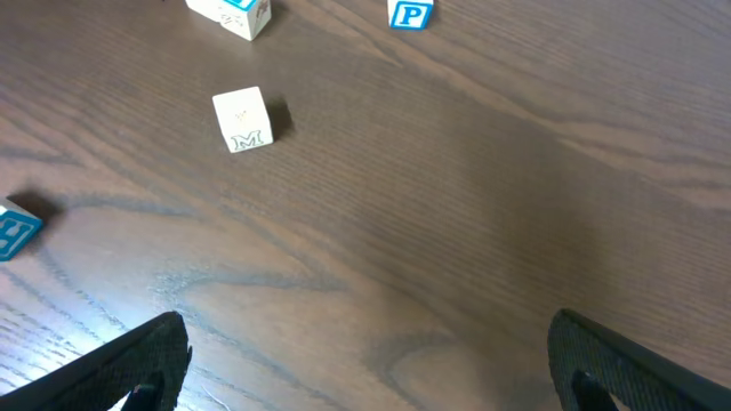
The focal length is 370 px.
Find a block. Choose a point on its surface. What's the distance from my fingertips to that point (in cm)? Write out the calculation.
Where the fingertips would meet: at (361, 340), depth ≈ 9.5 cm
Block: at (240, 106), depth ≈ 23.9 cm
Ahead = object depth - fingertip depth = 23.9 - 9.5 = 14.4 cm
Right of the fingertips ≈ -7.8 cm
Down from the fingertips ≈ -9.8 cm
Total distance = √(ahead² + right² + down²) = √(14.4² + (-7.8)² + (-9.8)²) = 19.1 cm
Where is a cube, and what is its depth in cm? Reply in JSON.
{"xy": [21, 224], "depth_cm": 21.4}
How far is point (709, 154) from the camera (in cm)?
32.2
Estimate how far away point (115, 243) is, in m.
0.231
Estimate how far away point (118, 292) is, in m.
0.224
